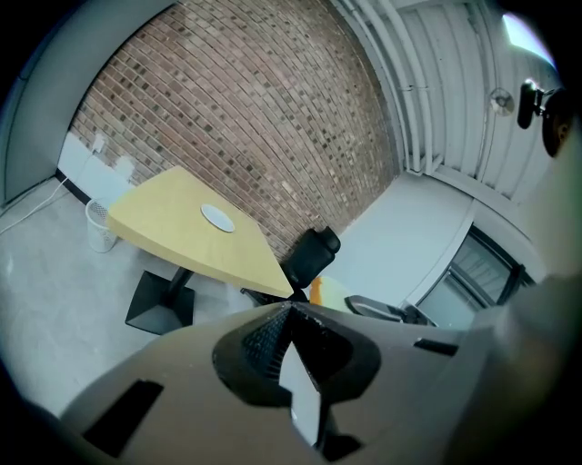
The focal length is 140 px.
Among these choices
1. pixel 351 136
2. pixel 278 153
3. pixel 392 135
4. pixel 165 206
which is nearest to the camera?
pixel 165 206

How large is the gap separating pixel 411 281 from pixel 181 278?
1.85 metres

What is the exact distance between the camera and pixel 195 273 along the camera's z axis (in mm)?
1071

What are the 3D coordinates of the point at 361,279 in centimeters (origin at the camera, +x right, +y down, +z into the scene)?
(77.9, 50.7, 138.7)

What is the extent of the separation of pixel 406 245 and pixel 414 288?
0.47m

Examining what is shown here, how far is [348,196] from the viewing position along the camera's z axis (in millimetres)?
1488

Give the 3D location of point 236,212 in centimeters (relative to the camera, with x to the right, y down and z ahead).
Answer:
(-32.4, -12.4, 78.1)

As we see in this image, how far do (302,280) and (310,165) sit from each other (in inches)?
46.13

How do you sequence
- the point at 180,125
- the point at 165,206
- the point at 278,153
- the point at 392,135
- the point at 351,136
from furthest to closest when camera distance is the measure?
the point at 392,135 > the point at 351,136 > the point at 278,153 > the point at 180,125 > the point at 165,206

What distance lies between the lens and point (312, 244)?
1.43m

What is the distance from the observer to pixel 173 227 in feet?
0.93

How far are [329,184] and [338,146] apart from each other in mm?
374

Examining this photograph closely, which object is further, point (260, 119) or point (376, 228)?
point (376, 228)

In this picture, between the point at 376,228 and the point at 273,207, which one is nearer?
the point at 273,207

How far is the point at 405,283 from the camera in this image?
110.0cm

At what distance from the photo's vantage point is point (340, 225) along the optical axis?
1.70 m

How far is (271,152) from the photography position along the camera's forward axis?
92.5 centimetres

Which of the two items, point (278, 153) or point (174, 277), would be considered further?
point (278, 153)

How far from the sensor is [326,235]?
144.3 cm

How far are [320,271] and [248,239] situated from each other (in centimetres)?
115.0

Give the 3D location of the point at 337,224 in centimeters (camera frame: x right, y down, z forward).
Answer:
(58.4, -11.2, 166.9)

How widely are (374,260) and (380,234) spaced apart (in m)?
0.33

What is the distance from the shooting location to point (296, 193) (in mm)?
1205
